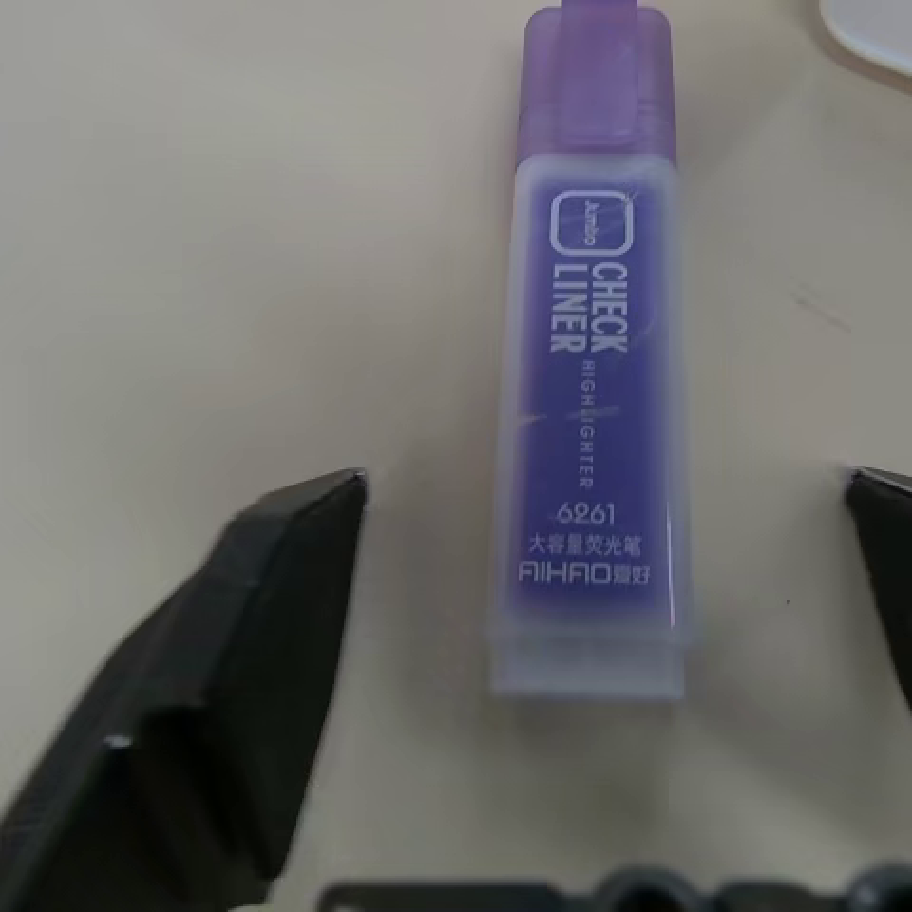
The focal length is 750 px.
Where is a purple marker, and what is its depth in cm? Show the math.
Pixel: (597, 361)
Edge pixels: (505, 345), (678, 352)
Size in the image = √((678 − 505)² + (352 − 345)²) = 173 px
Physical size ≈ 2.3 cm
Depth = focal length × physical size ÷ size in the image = 750 × 2.3 ÷ 173 = 10.0 cm
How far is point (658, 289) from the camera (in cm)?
9.9
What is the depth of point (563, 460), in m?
0.091
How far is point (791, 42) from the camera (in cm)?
13.2
